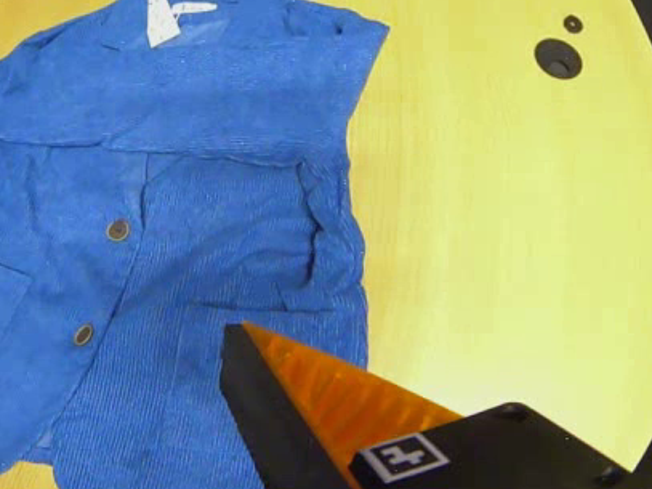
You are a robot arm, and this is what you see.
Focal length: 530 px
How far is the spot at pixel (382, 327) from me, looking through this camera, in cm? 41.4cm
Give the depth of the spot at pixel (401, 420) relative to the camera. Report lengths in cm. 11.1cm
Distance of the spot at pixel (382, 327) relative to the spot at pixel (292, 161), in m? 0.181m
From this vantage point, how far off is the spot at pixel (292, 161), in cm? 45.4cm
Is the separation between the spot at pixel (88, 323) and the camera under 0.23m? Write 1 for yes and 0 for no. 0
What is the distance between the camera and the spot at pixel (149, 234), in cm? 44.1cm
